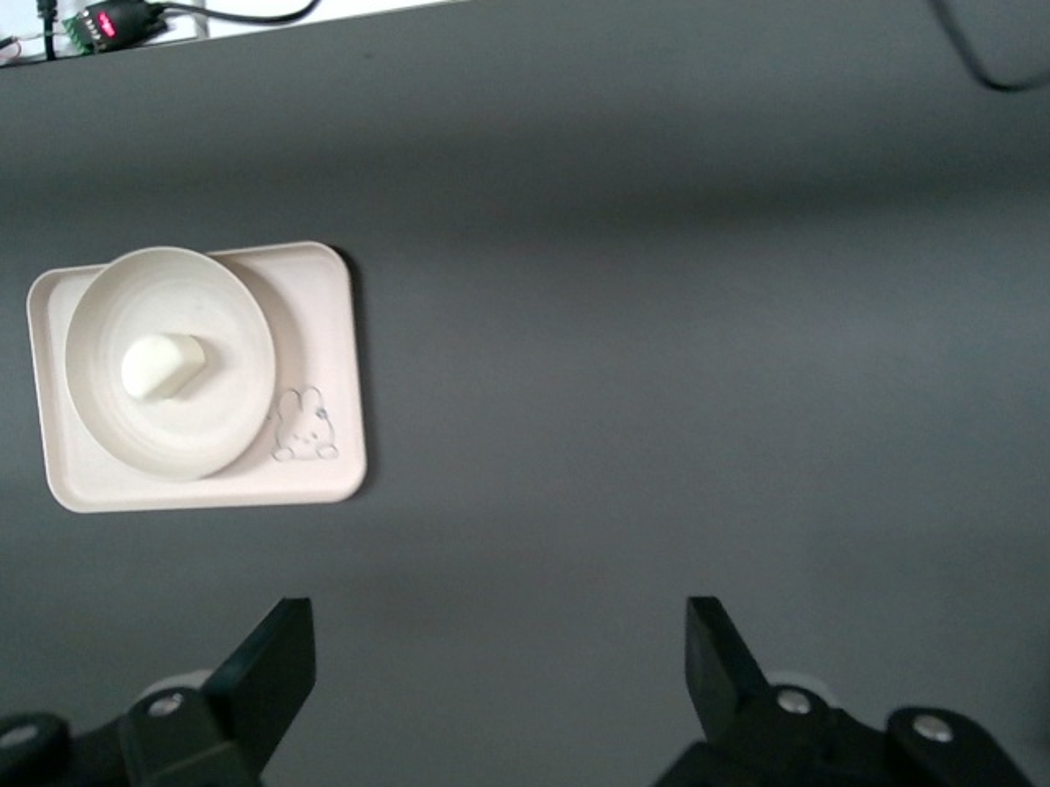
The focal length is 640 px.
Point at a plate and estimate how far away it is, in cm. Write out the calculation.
Position in the image: (155, 291)
Endpoints: (91, 284), (250, 443)
Size in pixels = √((250 - 91)² + (443 - 284)²) = 225 px
Physical size ≈ 19.5 cm
Depth = focal length × physical size / size in pixels = 640 × 19.5 / 225 = 55.5 cm
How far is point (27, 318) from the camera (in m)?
0.581
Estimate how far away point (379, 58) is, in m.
0.525
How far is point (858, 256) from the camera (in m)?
0.489
